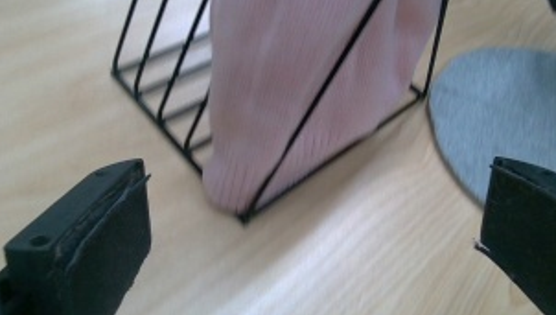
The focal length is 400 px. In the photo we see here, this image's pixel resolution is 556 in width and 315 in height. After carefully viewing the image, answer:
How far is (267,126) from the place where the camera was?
185 millimetres

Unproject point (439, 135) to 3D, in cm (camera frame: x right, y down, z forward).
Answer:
(11.8, -1.6, 29.4)

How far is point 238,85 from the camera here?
0.173 meters

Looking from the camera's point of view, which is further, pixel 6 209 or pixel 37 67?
pixel 37 67

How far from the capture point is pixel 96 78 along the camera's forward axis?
290mm

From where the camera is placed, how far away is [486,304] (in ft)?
0.740

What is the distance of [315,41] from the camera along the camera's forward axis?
156mm

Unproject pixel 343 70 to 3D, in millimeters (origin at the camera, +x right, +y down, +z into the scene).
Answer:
(32, -43, 199)

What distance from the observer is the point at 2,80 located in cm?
27.7

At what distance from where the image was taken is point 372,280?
0.738 ft

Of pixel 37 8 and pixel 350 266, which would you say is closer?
pixel 350 266

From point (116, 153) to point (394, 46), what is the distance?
18.1cm

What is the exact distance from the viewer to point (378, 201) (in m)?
0.259

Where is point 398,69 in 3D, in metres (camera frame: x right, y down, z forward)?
(0.074, -0.054, 0.245)

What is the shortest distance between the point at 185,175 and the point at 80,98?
10.0cm

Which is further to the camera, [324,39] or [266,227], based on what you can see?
[266,227]

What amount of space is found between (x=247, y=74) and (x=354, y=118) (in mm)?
93

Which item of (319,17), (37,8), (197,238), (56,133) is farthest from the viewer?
(37,8)

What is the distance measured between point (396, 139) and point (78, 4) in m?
0.291

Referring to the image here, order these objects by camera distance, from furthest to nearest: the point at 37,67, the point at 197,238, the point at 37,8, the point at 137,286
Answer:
the point at 37,8 > the point at 37,67 > the point at 197,238 > the point at 137,286

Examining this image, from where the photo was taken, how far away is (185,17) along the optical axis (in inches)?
13.85

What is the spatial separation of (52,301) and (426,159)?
266 millimetres

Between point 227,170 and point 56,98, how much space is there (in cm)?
14.8
